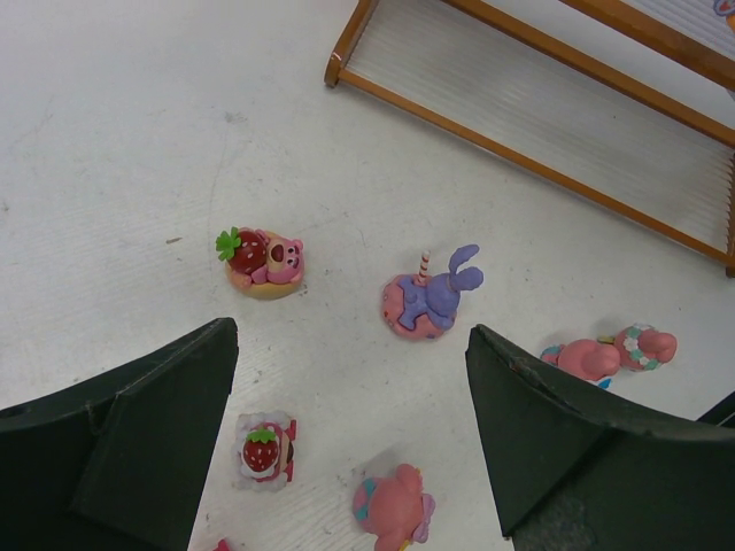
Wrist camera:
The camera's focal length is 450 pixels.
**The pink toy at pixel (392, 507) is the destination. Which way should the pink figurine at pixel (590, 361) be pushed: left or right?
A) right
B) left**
B

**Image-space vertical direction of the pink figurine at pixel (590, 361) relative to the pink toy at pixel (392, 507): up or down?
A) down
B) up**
B

